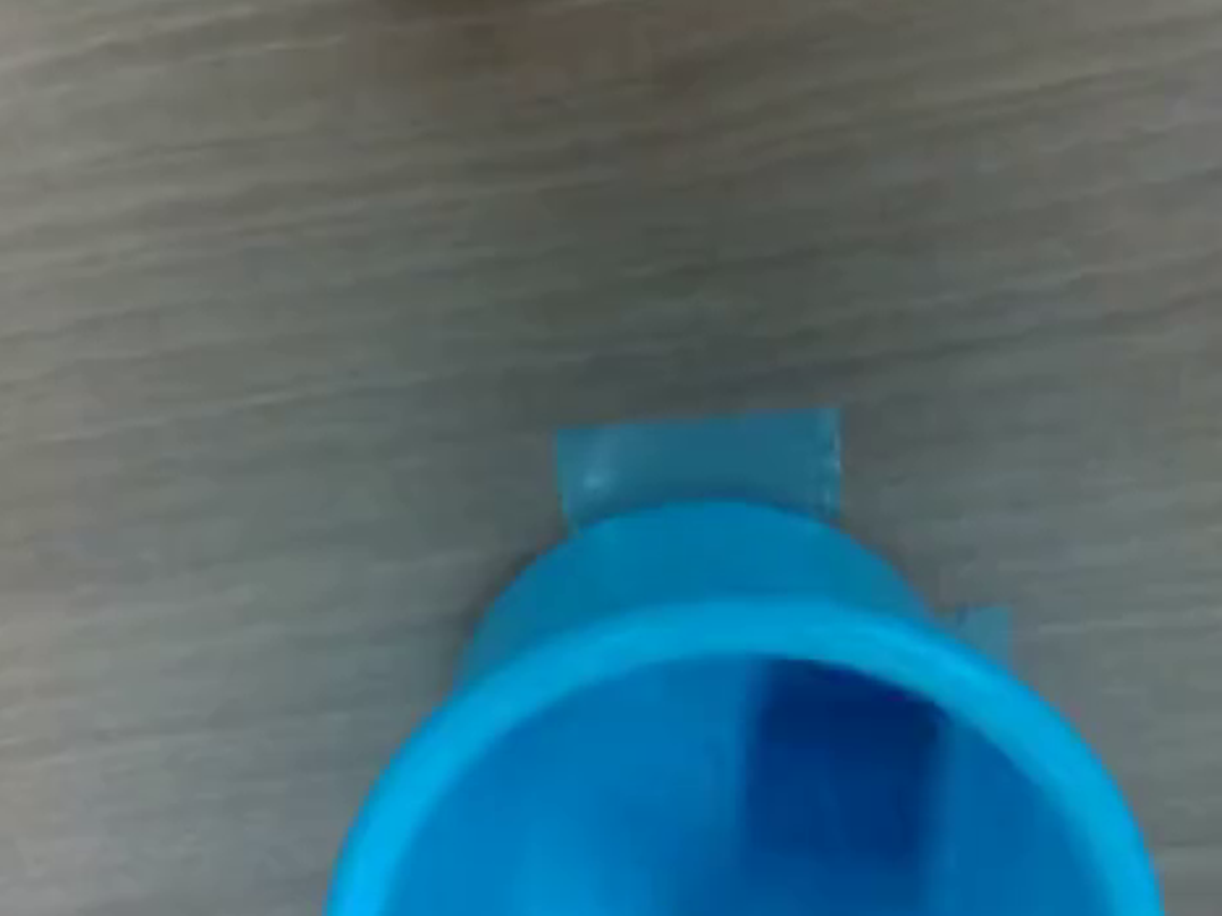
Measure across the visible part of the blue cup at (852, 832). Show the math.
Real size ≈ 8.9 cm
Endpoints: (351, 832), (1136, 832)
Size in the image = 1136 - 351 = 785 px
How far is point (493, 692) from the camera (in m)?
0.18
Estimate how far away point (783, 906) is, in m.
0.26
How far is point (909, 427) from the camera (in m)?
0.25
